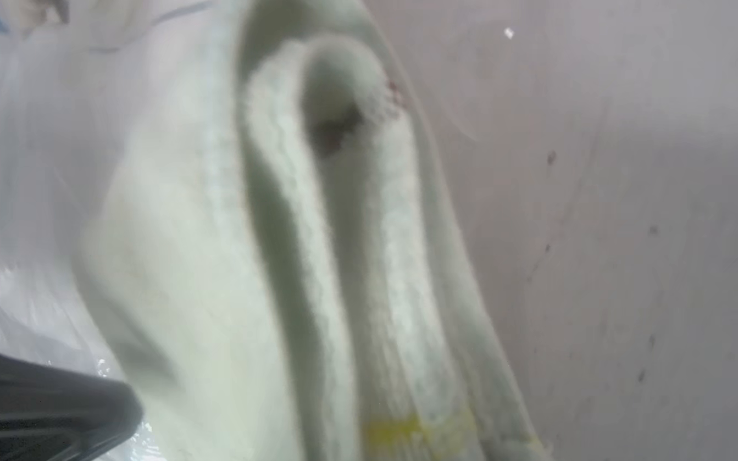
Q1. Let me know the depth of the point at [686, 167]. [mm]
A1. Depth: 86 mm.

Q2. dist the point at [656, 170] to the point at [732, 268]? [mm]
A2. Close to 23 mm.

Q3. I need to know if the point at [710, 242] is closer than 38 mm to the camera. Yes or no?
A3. No.

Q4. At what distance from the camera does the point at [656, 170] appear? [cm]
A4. Close to 8.8 cm.

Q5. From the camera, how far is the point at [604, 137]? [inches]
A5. 3.6 in or so.

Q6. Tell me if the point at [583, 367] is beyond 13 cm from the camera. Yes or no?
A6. No.

